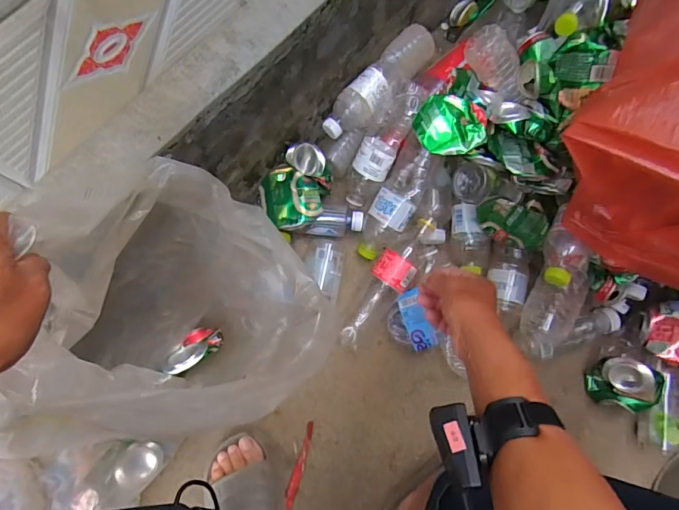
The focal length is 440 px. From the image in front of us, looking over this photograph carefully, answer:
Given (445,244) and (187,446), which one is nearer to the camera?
(187,446)

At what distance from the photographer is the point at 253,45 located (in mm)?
458

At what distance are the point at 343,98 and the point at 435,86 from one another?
16.1cm

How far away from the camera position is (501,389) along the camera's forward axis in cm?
38.6

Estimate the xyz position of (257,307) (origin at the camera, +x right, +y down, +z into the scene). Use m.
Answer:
(-0.108, 0.069, 0.578)

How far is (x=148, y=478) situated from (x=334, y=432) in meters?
0.28

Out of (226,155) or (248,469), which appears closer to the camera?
(226,155)

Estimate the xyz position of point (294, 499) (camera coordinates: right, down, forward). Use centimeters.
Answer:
(-6.8, 37.3, 66.9)

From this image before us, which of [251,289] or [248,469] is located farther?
[248,469]

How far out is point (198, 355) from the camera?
58.8cm

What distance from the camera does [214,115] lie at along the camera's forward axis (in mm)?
466

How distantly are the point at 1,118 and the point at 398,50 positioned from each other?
541 millimetres

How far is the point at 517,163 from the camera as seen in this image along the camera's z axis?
0.62m

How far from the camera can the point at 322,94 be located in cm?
65.1

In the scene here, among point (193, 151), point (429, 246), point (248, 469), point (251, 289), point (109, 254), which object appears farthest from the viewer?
point (429, 246)

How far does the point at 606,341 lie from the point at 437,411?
0.45 meters

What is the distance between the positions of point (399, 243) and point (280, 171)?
225 mm

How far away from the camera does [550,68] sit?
0.62 metres

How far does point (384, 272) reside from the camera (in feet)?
2.21

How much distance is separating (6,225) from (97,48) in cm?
18.1

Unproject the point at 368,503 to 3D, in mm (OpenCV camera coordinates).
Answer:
(44, 378, 669)

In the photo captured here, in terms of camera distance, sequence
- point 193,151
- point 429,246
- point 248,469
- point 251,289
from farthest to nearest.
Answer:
1. point 429,246
2. point 248,469
3. point 251,289
4. point 193,151

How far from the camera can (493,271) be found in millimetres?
713
